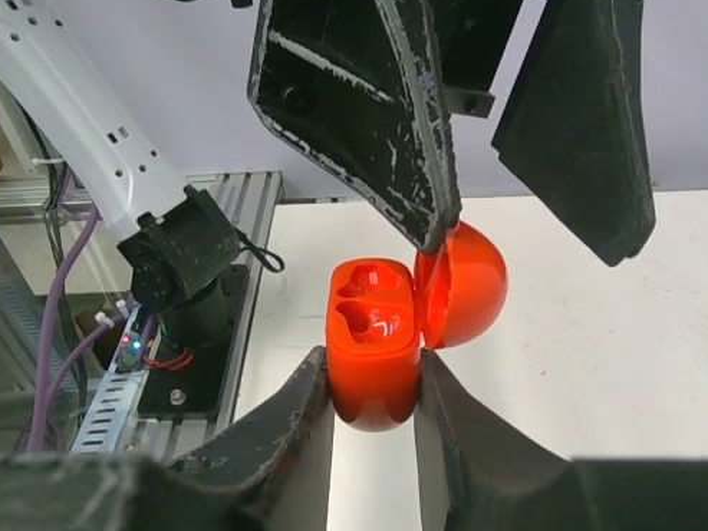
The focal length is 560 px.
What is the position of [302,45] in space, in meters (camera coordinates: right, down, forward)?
(-0.014, -0.060, 0.156)

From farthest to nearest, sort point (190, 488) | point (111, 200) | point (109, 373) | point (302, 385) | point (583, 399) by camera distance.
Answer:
point (109, 373)
point (583, 399)
point (111, 200)
point (302, 385)
point (190, 488)

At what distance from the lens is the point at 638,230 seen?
5.65 inches

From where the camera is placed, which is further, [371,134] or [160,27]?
[160,27]

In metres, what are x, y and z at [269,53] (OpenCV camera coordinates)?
(-0.023, -0.059, 0.160)

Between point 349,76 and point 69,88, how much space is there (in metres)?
0.347

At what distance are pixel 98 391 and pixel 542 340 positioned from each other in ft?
1.358

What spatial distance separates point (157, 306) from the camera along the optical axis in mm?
474

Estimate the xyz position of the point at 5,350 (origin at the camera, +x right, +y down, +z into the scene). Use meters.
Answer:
(-0.574, 0.141, 0.935)

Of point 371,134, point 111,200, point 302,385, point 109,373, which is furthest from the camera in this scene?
point 109,373

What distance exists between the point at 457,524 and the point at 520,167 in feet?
0.455

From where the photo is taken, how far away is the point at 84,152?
424 millimetres

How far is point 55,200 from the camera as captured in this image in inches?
29.28

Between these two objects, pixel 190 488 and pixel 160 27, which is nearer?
pixel 190 488

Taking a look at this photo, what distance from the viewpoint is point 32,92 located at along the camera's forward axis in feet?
1.355

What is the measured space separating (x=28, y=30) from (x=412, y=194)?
0.393 metres

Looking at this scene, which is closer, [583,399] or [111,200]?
[111,200]

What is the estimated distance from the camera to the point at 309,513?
3.44 inches

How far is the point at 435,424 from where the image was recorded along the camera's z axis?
0.308ft

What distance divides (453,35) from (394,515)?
33.3 centimetres

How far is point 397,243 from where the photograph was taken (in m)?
0.648

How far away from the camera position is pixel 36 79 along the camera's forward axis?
1.335ft

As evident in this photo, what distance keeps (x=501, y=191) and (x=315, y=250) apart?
1.033 ft
